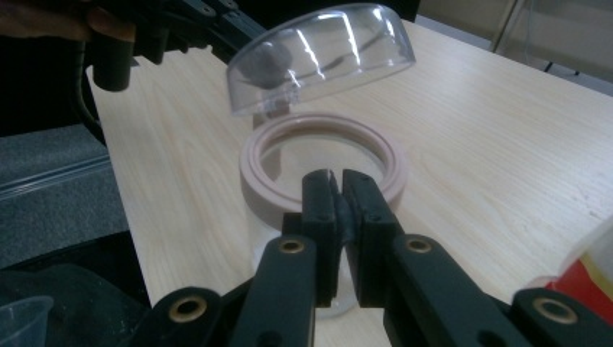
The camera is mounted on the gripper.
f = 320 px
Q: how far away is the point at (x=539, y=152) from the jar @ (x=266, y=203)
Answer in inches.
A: 12.7
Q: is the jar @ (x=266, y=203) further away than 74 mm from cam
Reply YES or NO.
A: YES
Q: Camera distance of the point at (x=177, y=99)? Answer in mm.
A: 367
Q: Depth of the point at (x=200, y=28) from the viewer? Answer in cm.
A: 16.2
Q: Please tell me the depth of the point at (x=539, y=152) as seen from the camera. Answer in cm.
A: 31.8
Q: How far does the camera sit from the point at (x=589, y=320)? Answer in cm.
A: 5.1
